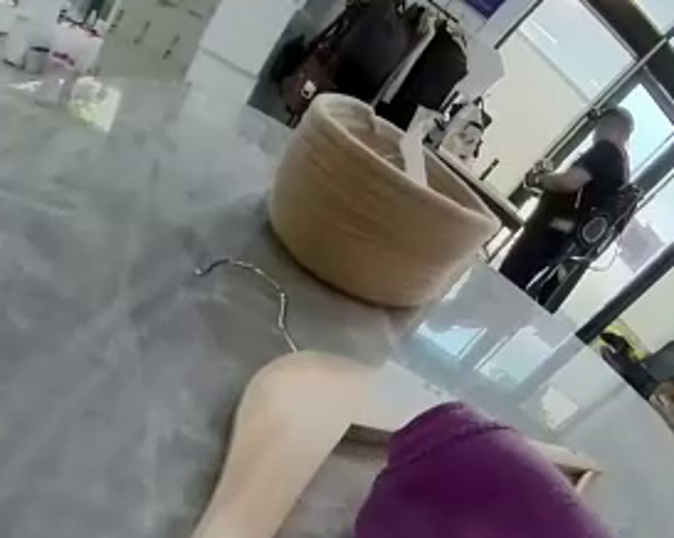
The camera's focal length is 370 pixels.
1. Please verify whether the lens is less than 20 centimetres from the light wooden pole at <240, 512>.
Yes.
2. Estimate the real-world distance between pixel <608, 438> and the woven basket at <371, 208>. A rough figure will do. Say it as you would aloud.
Thirty-nine centimetres.
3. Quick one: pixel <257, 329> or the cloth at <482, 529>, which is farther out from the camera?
Pixel <257, 329>.
